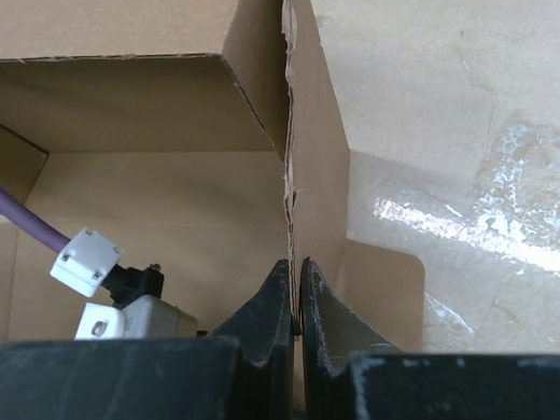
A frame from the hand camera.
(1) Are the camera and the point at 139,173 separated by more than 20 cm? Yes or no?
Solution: Yes
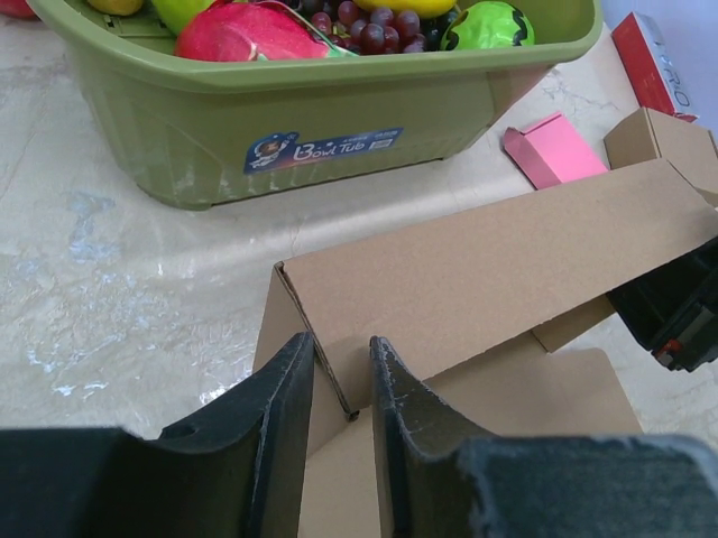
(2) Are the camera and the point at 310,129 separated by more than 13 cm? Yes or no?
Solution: Yes
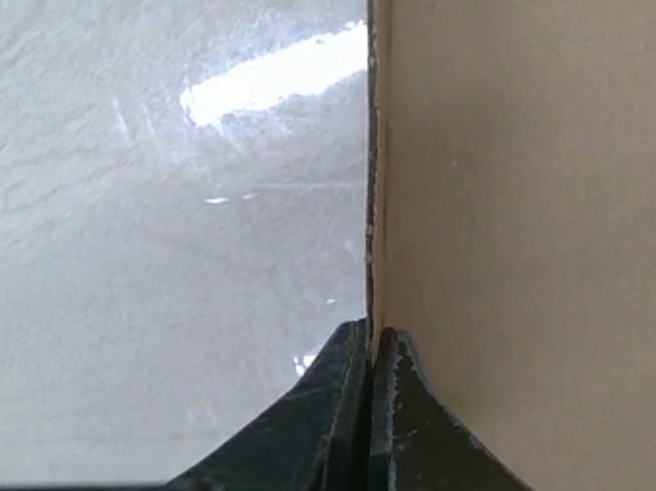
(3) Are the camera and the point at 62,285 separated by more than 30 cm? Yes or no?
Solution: No
